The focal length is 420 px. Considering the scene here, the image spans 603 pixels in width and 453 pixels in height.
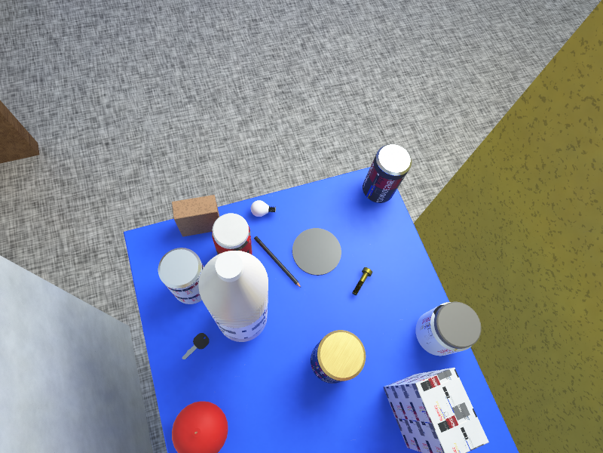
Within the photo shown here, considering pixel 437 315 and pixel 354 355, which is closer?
pixel 354 355

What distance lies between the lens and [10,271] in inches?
30.25

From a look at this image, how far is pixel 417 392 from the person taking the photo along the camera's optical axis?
570 millimetres

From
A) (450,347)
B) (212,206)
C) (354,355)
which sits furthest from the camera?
(212,206)

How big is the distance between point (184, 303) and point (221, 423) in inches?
8.53

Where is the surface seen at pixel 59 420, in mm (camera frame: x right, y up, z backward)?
(-454, -364, -794)

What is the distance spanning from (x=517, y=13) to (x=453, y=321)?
2.175 meters

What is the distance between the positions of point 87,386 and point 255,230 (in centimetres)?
55.5

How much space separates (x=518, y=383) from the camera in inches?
44.09

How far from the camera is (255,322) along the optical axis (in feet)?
1.986

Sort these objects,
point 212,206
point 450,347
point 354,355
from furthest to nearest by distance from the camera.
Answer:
point 212,206, point 450,347, point 354,355

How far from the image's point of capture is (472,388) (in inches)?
29.04

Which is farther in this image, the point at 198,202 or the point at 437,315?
the point at 198,202

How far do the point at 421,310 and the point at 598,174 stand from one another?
38.2cm

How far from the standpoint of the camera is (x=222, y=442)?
629 mm

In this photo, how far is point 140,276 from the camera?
2.508 feet

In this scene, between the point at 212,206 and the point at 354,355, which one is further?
the point at 212,206

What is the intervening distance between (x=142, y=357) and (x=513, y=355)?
1143mm

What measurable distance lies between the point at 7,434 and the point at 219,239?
0.422m

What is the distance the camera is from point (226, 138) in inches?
69.94

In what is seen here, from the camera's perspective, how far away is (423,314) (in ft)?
2.529

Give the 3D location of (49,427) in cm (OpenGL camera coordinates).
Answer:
(-44.7, -35.6, -74.9)

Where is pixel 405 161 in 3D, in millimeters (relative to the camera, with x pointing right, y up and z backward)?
(188, 117, -760)
